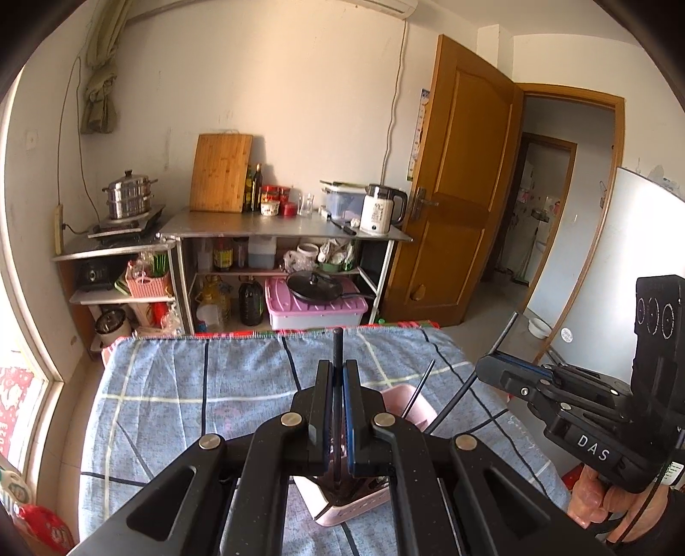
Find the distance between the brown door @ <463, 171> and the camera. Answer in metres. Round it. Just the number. 1.29
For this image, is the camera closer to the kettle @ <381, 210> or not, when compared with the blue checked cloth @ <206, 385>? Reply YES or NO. NO
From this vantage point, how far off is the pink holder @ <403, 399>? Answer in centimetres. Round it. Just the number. 30
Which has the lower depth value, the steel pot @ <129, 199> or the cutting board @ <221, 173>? steel pot
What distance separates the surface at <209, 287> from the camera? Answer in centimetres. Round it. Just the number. 142
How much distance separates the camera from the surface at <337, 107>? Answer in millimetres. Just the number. 1234
